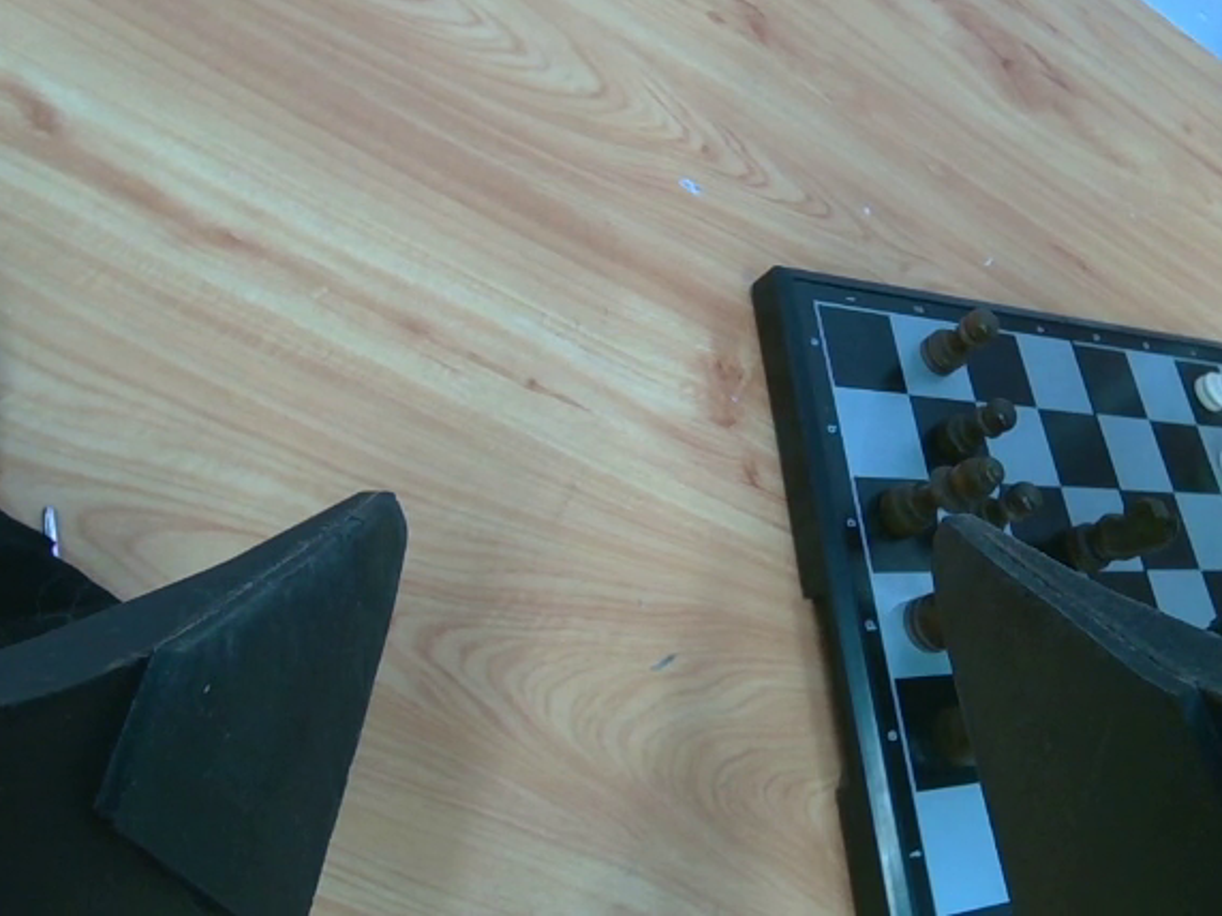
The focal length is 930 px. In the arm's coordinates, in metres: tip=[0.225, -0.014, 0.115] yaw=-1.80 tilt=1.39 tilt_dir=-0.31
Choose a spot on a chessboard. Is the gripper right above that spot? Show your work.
Chessboard: pixel (1116, 439)
Spot straight below the gripper: (483, 666)
Gap right in the picture ≈ 0.235 m
Gap up in the picture ≈ 0.112 m
Picture right, in the arm's axes = (cos(yaw), sin(yaw)) = (cos(-1.80), sin(-1.80)) = (-0.227, -0.974)
Picture up, in the arm's axes = (-sin(yaw), cos(yaw)) = (0.974, -0.227)
Move = gap right × picture right + gap up × picture up = 0.235 × (-0.227, -0.974) + 0.112 × (0.974, -0.227) = (0.056, -0.254) m
Target = tip + move = (0.225, -0.014) + (0.056, -0.254) = (0.281, -0.268) m
Length of the move = √(0.056² + (-0.254)²) = 0.260 m
Lined up (within 0.02 m)? 0.260 ≥ 0.02, so no
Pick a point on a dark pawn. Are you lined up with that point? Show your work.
Dark pawn: pixel (951, 343)
Spot straight below the gripper: (483, 666)
Gap right in the picture ≈ 0.144 m
Gap up in the picture ≈ 0.123 m
Picture right, in the arm's axes = (cos(yaw), sin(yaw)) = (cos(-1.80), sin(-1.80)) = (-0.227, -0.974)
Picture up, in the arm's axes = (-sin(yaw), cos(yaw)) = (0.974, -0.227)
Move = gap right × picture right + gap up × picture up = 0.144 × (-0.227, -0.974) + 0.123 × (0.974, -0.227) = (0.087, -0.168) m
Target = tip + move = (0.225, -0.014) + (0.087, -0.168) = (0.312, -0.182) m
Length of the move = √(0.087² + (-0.168)²) = 0.189 m
Lined up (within 0.02 m)? 0.189 ≥ 0.02, so no
